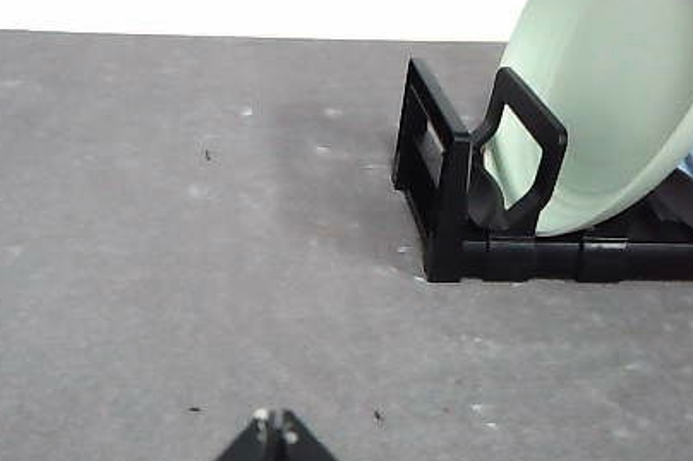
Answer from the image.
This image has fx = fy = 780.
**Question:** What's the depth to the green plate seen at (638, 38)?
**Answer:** 16 inches.

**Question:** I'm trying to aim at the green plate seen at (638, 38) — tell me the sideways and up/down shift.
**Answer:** Right by 7 inches; up by 2 inches.

